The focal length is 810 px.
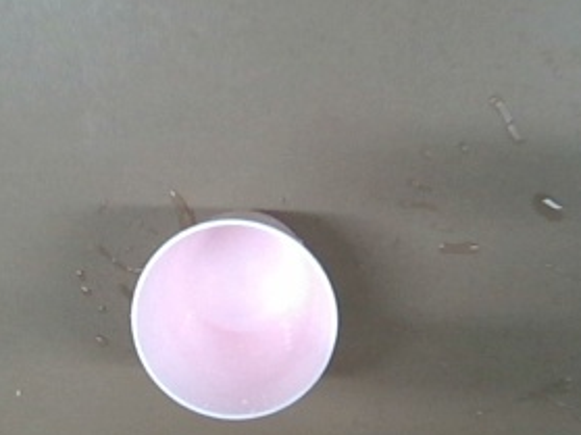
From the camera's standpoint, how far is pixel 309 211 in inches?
14.78

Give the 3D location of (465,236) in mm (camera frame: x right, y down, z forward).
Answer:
(80, 9, 378)

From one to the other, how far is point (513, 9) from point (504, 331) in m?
0.148

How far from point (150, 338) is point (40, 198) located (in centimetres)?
10.3

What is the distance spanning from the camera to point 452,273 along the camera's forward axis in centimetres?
38.1

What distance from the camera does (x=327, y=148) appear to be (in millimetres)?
370

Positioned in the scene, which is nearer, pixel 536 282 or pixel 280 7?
pixel 280 7

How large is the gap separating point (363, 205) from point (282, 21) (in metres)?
0.090

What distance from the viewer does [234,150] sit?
370 mm

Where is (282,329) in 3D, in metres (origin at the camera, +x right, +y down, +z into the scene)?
(-0.004, 0.052, 0.371)

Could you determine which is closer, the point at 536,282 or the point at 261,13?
the point at 261,13

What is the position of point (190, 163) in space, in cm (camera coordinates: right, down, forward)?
(-4.6, -2.5, 37.0)

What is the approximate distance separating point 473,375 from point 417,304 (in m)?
0.045

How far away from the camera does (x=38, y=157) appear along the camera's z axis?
369 millimetres

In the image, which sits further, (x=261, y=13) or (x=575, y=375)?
(x=575, y=375)

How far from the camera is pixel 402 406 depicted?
39.3 cm

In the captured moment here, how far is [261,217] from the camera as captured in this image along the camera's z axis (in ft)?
1.207

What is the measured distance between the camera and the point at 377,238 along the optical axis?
1.240 ft

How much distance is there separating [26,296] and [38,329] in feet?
0.057

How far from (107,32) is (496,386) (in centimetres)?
24.6

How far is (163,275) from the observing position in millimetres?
338
